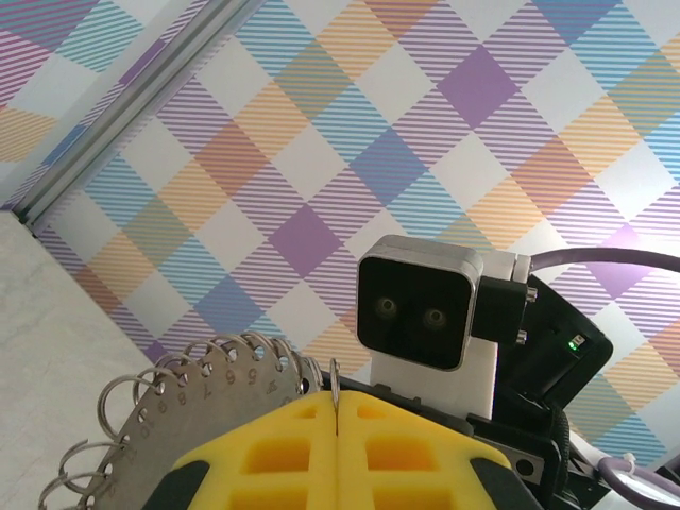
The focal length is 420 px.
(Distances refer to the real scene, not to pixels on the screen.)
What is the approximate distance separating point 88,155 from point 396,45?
0.506m

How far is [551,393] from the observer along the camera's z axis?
225 millimetres

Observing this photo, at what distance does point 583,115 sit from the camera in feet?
2.020

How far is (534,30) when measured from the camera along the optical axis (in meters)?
0.603

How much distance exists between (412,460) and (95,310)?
2.196ft

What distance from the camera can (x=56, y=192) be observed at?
26.18 inches

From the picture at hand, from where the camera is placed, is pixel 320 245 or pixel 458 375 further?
pixel 320 245

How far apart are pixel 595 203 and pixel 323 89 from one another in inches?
17.84

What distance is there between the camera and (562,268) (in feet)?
2.150

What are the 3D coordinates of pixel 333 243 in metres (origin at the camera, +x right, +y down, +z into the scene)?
(-0.001, -0.020, 0.676)

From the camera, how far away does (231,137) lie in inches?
26.02

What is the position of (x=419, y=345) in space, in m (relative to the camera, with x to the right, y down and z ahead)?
(0.032, 0.034, 0.159)

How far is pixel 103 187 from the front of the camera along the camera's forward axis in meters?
0.686

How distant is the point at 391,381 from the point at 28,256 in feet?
2.034

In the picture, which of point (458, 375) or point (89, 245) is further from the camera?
point (89, 245)

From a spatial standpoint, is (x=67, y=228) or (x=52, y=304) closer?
(x=52, y=304)

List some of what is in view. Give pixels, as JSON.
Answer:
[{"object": "keyring", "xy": [202, 404]}]

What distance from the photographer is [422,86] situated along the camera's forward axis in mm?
629
